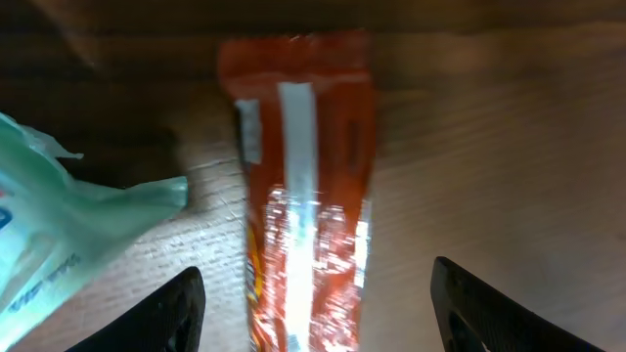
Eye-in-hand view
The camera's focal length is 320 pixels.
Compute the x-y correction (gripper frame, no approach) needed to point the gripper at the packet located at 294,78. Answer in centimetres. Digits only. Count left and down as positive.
0.5, -5.7
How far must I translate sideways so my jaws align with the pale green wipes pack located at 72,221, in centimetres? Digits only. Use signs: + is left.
6.0
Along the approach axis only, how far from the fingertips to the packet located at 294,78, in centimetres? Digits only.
3.5
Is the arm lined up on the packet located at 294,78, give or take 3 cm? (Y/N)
N.
